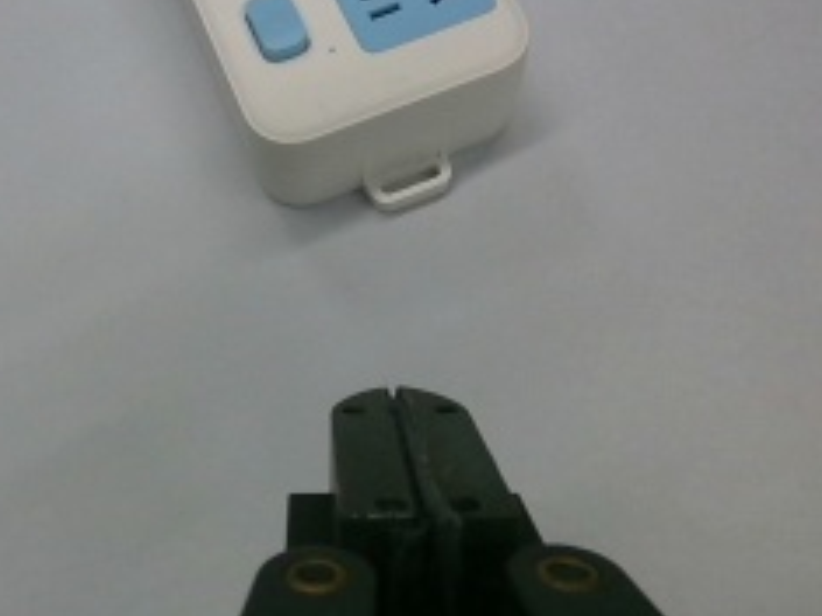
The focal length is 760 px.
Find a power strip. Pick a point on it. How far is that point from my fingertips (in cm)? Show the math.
Where the fingertips would meet: at (397, 449), depth ≈ 11.4 cm
Power strip: at (372, 64), depth ≈ 17.5 cm
Forward = object depth − fingertip depth = 17.5 − 11.4 = 6.1 cm
Right of the fingertips ≈ 0.0 cm
Down from the fingertips ≈ -8.5 cm
Straight-line distance = √(forward² + right² + down²) = √(6.1² + 0.0² + (-8.5)²) = 10.5 cm
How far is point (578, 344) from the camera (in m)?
0.183
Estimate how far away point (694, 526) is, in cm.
16.8
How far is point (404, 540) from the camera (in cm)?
8.0
